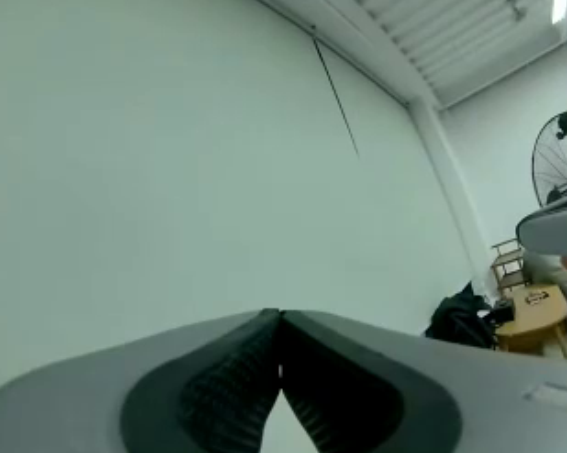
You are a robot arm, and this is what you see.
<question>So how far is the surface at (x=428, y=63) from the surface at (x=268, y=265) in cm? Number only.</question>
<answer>298.4</answer>
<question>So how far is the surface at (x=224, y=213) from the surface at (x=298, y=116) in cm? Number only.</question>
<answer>59.8</answer>
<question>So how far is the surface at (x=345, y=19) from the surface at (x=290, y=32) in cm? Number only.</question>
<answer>51.8</answer>
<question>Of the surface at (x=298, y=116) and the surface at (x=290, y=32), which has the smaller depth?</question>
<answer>surface at (x=298, y=116)</answer>
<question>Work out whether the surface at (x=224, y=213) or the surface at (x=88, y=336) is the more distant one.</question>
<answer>surface at (x=224, y=213)</answer>
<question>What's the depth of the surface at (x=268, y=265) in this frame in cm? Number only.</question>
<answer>73.3</answer>
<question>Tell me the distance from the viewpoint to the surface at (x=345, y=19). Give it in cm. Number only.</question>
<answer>150.2</answer>
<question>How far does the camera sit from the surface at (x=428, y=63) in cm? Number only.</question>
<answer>246.5</answer>
